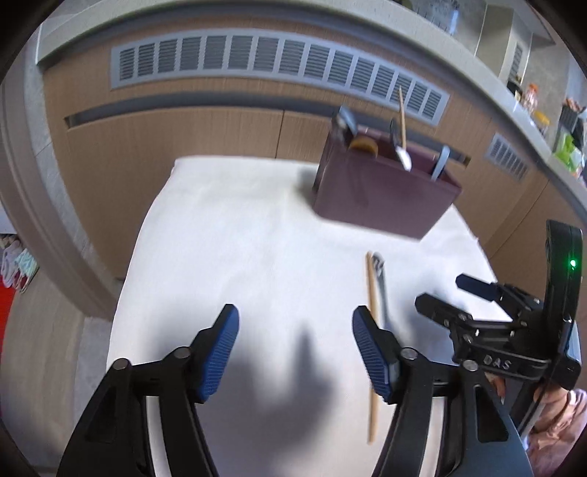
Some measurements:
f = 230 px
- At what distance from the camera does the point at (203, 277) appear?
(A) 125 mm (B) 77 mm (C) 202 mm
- C
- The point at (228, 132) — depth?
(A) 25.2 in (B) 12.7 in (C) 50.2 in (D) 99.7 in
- B
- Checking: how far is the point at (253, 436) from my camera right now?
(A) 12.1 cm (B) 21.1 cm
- A
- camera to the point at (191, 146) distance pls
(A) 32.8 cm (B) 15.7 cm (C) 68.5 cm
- A
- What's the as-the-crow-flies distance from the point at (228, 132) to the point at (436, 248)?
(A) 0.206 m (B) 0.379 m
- B
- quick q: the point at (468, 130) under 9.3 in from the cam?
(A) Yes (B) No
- B
